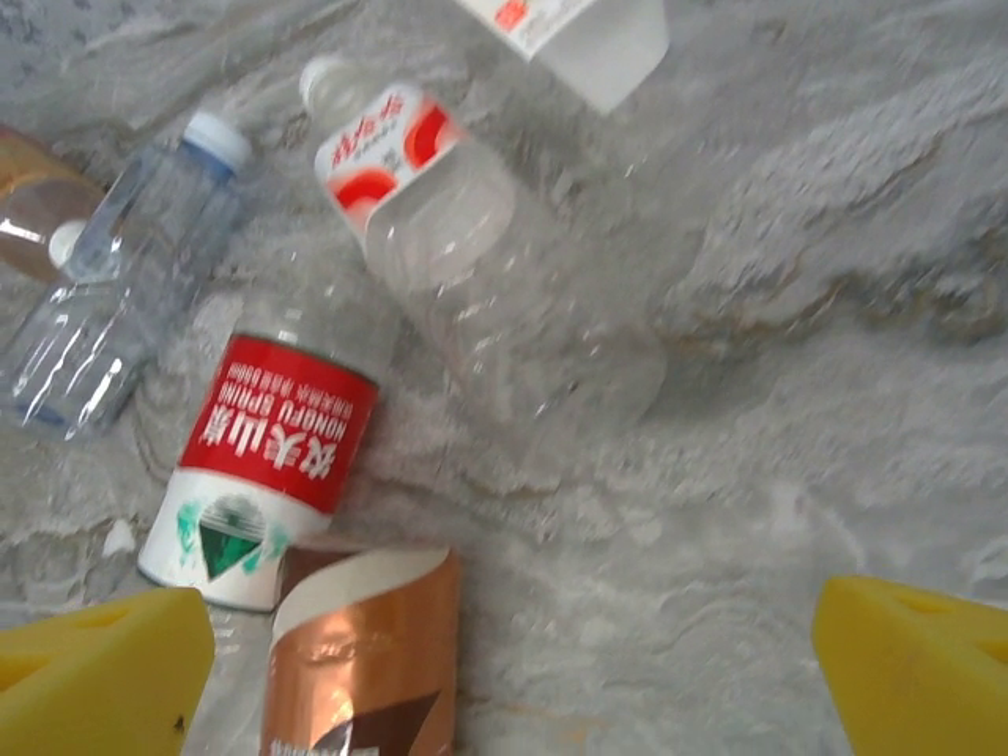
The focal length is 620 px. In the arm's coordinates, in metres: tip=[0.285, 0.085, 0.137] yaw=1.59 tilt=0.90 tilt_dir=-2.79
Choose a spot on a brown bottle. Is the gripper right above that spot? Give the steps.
Brown bottle: at (43, 196)
Where the gripper would land: (662, 620)
Offset right in the picture ≈ -0.299 m
Offset up in the picture ≈ 0.223 m
Picture right, in the arm's axes = (cos(yaw), sin(yaw)) = (cos(1.59), sin(1.59)) = (-0.019, 1.000)
Picture up, in the arm's axes = (-sin(yaw), cos(yaw)) = (-1.000, -0.019)
Move = offset right × picture right + offset up × picture up = -0.299 × (-0.019, 1.000) + 0.223 × (-1.000, -0.019) = (-0.217, -0.303) m
Target = tip + move = (0.285, 0.085) + (-0.217, -0.303) = (0.068, -0.218) m
Distance to move = √((-0.217)² + (-0.303)²) = 0.373 m
Lined up (within 0.02 m)? 0.373 ≥ 0.02, so no
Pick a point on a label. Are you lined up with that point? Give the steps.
Label: at (403, 133)
Where the gripper would land: (662, 620)
Offset right in the picture ≈ -0.065 m
Offset up in the picture ≈ 0.171 m
Picture right, in the arm's axes = (cos(yaw), sin(yaw)) = (cos(1.59), sin(1.59)) = (-0.019, 1.000)
Picture up, in the arm's axes = (-sin(yaw), cos(yaw)) = (-1.000, -0.019)
Move = offset right × picture right + offset up × picture up = -0.065 × (-0.019, 1.000) + 0.171 × (-1.000, -0.019) = (-0.170, -0.068) m
Target = tip + move = (0.285, 0.085) + (-0.170, -0.068) = (0.115, 0.017) m
Distance to move = √((-0.170)² + (-0.068)²) = 0.183 m
Lined up (within 0.02 m)? 0.183 ≥ 0.02, so no
